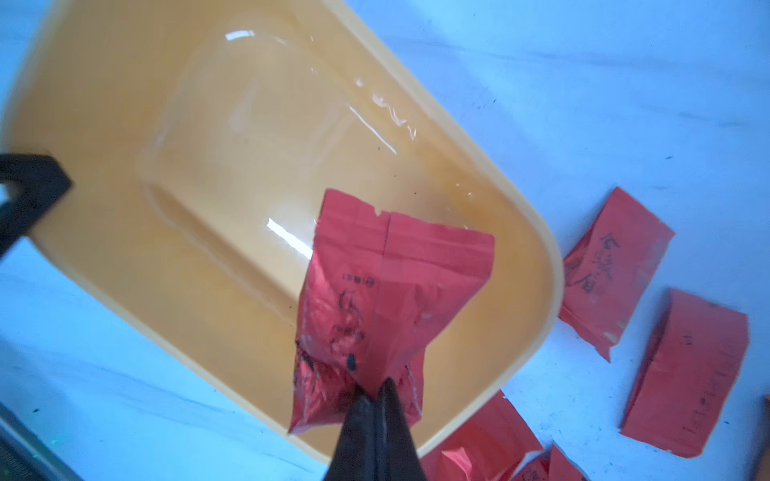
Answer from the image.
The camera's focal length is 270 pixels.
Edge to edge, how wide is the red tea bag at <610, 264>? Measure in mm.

About 56 mm

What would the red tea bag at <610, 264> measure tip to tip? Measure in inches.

About 3.9 in

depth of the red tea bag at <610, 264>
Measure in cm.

About 18.4 cm

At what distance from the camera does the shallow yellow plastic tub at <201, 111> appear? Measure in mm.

About 197 mm

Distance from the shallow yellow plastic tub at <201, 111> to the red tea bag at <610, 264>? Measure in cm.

About 30.6 cm

